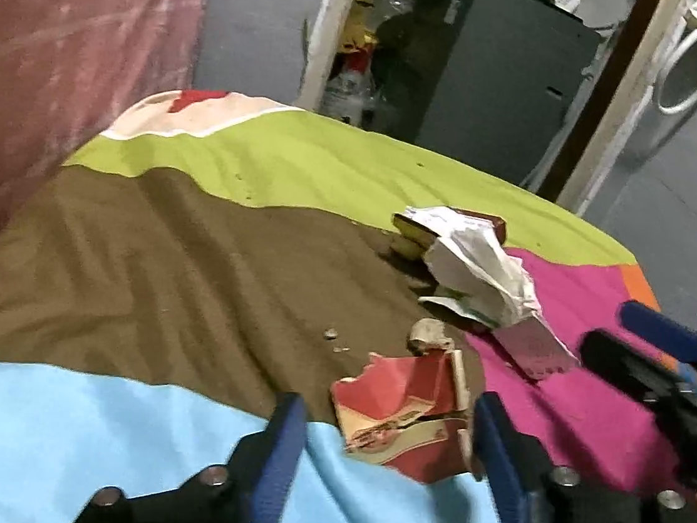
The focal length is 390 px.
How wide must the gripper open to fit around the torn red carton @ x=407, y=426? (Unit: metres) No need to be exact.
0.04 m
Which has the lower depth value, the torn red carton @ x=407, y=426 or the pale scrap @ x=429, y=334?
the torn red carton
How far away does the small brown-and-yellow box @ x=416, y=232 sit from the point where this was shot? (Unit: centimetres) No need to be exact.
20 cm
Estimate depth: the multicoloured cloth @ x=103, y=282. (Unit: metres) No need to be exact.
0.13 m
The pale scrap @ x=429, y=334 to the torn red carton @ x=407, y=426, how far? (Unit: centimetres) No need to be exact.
5 cm
